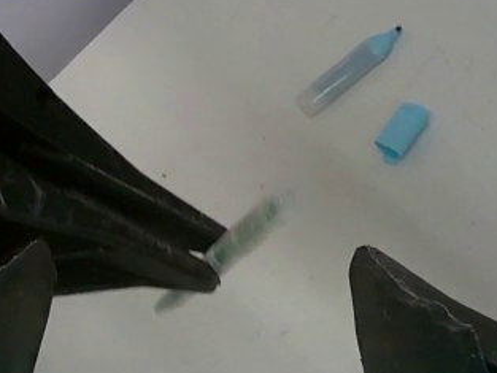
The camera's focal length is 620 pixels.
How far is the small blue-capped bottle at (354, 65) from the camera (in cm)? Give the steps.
Actual span ~ 10.3 cm
Opposite edges: (302, 109), (400, 28)
Apparent span = sqrt((400 - 302)**2 + (109 - 28)**2) = 127 px
Depth = focal length * actual span / apparent span = 620 * 10.3 / 127 = 50.3 cm
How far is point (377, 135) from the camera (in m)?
0.48
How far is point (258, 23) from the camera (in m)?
0.61
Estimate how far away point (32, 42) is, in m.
0.75
